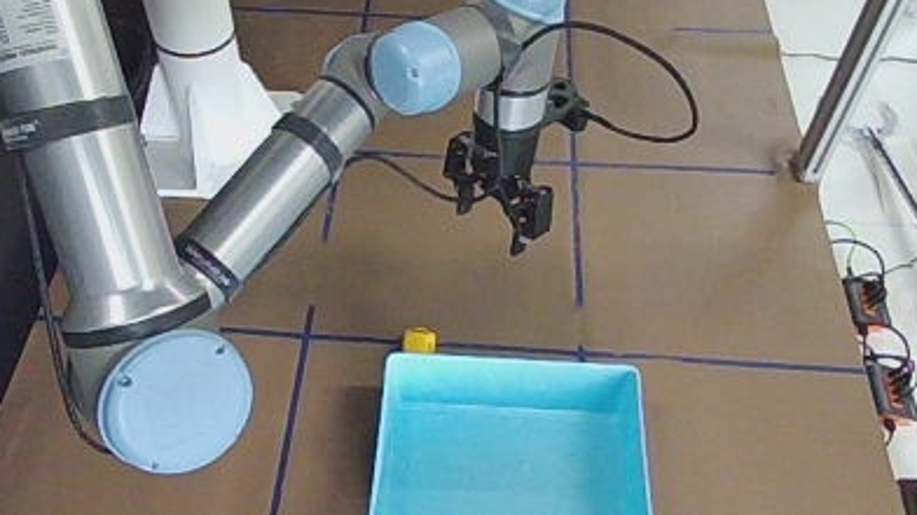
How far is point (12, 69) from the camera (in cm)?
59.0
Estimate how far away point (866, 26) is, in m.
1.230
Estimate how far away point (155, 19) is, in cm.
125.1
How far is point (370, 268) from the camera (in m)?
1.333
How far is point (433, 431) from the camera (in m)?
1.154
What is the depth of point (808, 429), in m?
1.164
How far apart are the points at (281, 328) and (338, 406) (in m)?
0.161
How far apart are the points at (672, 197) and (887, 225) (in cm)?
42.2
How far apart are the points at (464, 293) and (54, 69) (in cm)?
78.4
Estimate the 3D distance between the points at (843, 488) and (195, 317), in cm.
87.2
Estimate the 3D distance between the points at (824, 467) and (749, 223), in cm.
44.6
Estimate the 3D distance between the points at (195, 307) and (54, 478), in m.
0.579
